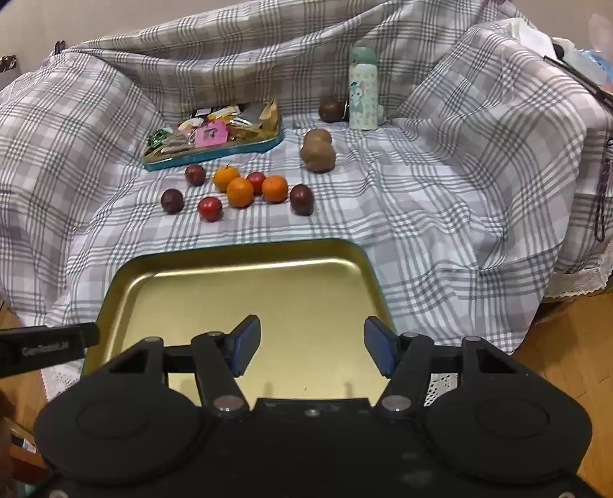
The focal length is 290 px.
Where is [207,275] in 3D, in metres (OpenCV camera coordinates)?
(-0.131, 0.028, 0.334)

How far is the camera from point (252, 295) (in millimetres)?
316

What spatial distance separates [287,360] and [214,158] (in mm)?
411

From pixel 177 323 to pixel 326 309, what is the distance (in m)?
0.167

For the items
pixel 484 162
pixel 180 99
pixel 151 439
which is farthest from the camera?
pixel 180 99

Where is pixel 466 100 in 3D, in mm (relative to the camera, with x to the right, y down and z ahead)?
(268, -268, 403)

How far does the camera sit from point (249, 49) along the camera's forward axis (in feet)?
1.745

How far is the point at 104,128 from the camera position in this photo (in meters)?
0.450

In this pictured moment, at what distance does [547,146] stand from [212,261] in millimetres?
438

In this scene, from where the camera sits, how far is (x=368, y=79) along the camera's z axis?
0.516m

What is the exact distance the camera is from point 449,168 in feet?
1.462

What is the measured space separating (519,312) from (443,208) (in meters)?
0.182

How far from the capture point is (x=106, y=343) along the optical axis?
244 millimetres

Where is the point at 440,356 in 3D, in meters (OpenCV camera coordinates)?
(0.042, 0.035, 0.085)

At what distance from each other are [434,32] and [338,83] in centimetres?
26.4

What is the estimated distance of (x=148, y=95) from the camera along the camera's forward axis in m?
0.571

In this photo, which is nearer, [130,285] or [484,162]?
[130,285]

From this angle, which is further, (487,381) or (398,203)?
(398,203)

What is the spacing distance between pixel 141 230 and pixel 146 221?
1.9cm

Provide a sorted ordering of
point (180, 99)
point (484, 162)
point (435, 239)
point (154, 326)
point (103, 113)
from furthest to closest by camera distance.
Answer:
point (180, 99) → point (103, 113) → point (484, 162) → point (435, 239) → point (154, 326)

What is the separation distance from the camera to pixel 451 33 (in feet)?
1.467

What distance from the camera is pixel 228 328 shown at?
28.6cm

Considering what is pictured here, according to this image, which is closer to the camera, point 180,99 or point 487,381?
point 487,381
